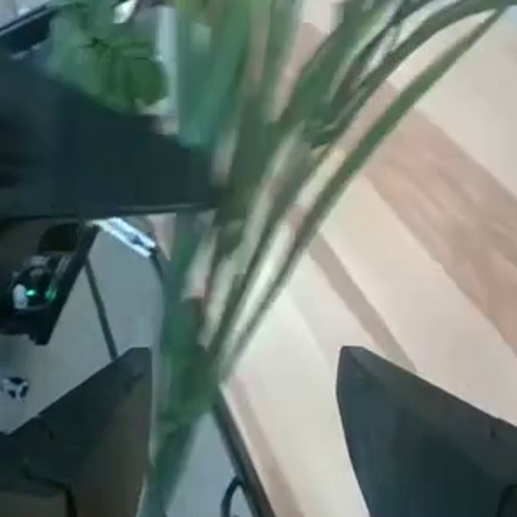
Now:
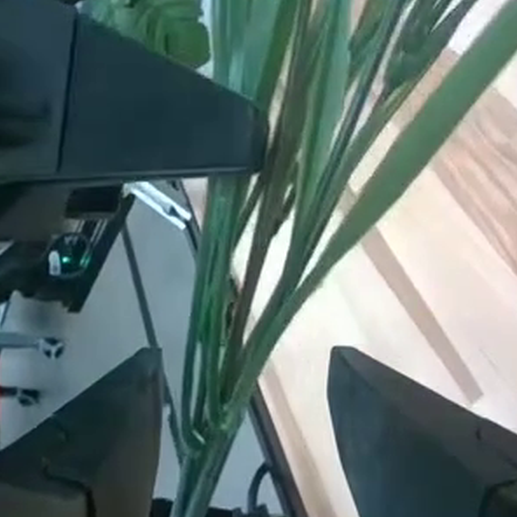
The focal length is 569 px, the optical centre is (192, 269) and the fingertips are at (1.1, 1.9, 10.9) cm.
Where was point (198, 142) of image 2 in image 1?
[163, 185]
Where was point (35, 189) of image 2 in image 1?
[22, 223]
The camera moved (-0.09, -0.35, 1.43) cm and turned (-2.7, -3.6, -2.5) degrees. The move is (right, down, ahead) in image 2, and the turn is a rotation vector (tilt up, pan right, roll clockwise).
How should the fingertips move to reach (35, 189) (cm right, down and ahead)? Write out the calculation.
Match in image 1: (22, 223)
Lens distortion: too large to triangulate
Depth ≈ 13.7 cm
Right of the camera = (x − centre x) × depth / focal length = (35 − 192) × 13.7 / 569 = -3.8 cm
Down from the camera = (y − centre y) × depth / focal length = (189 − 269) × 13.7 / 569 = -1.9 cm
Offset = (right, down, depth) − fingertips = (-3.8, -1.9, 13.7) − (1.1, 1.9, 10.9) = (-4.9, -3.8, 2.8) cm
Between the fingers? no
